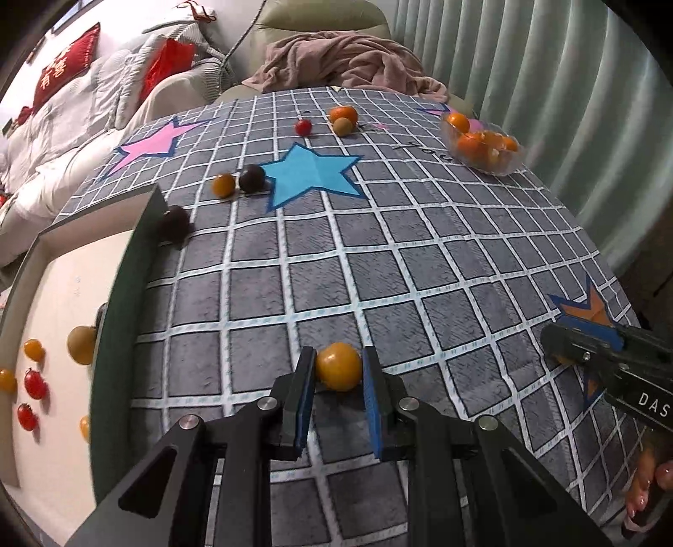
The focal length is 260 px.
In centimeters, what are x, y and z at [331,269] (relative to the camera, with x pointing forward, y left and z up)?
(16.7, 0.5, 1.2)

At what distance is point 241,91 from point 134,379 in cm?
90.8

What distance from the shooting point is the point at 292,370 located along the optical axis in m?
0.13

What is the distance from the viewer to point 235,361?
0.418ft

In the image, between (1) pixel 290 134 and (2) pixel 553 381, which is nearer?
(2) pixel 553 381

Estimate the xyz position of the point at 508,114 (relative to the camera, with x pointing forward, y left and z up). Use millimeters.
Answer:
(585, -568, 582)

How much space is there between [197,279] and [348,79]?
896mm

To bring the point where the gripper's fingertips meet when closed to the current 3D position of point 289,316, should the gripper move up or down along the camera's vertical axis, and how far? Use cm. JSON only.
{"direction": "up", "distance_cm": 1.8}

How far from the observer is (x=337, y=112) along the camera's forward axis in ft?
0.95

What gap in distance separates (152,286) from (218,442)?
138 mm

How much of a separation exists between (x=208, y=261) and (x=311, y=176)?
0.13 m

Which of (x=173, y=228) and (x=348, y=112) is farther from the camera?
(x=348, y=112)

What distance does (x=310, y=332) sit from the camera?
0.14 m

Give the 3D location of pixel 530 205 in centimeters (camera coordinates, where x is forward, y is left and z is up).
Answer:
(24.8, -23.9, 10.4)

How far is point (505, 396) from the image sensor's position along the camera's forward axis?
0.12 metres

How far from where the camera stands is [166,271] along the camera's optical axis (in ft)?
0.52

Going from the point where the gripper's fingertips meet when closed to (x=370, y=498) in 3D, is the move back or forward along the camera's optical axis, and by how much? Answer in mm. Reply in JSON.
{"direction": "back", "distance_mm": 39}

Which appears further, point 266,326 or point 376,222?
point 376,222

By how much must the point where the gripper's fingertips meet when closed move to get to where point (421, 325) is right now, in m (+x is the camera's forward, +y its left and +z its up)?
(0.016, -0.048, 0.013)

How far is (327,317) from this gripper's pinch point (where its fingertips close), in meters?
0.03

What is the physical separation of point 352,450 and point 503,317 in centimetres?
13.0

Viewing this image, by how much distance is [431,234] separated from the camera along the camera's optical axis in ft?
0.64

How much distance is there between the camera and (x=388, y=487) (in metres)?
0.10

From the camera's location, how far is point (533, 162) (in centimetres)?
56.7

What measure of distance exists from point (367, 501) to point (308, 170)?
26.4cm

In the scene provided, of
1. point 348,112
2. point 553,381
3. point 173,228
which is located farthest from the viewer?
point 348,112

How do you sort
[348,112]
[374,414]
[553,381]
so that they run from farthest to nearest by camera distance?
1. [348,112]
2. [553,381]
3. [374,414]
